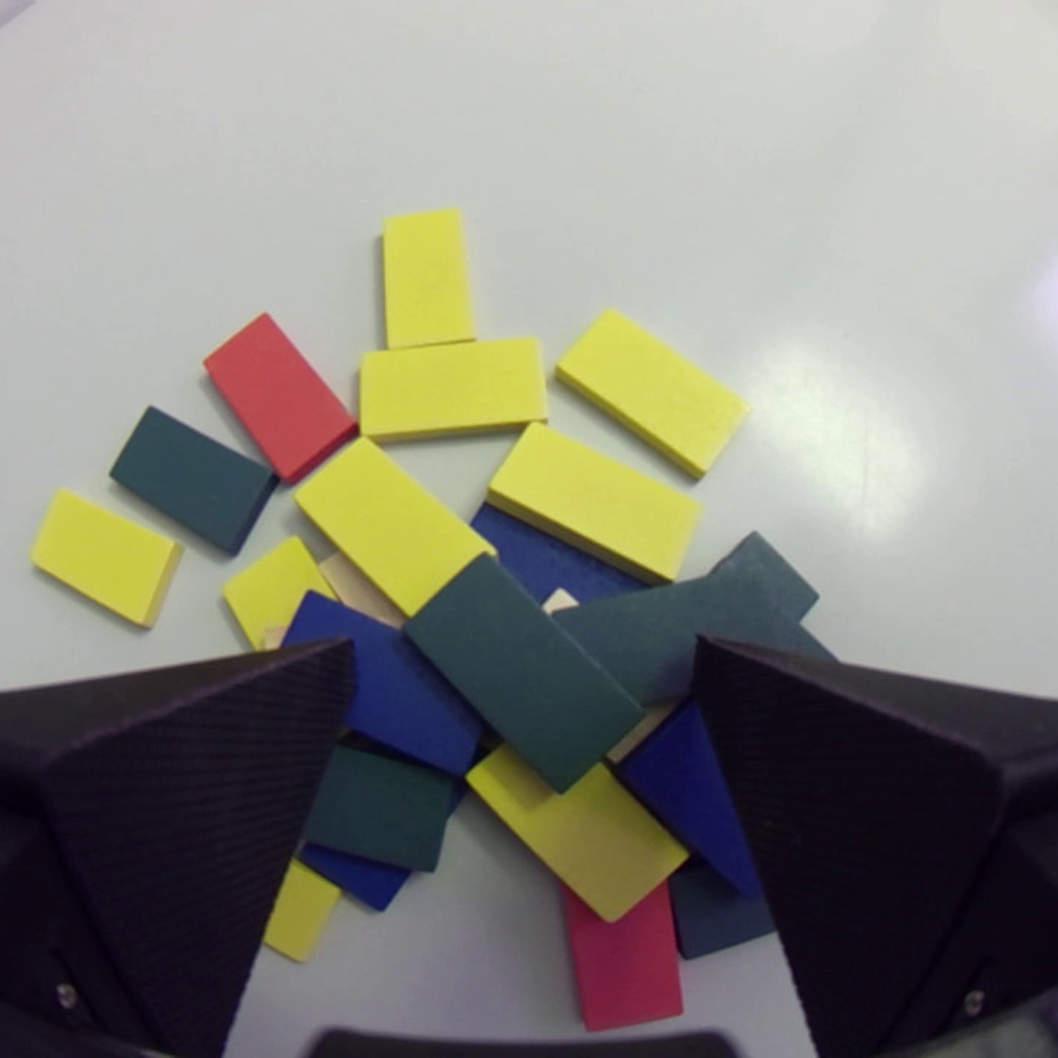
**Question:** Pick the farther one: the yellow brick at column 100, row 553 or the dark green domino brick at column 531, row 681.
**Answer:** The yellow brick

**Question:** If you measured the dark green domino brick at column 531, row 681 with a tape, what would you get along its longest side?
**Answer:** 4.1 cm

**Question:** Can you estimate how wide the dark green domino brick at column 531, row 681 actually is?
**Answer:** 2.1 cm

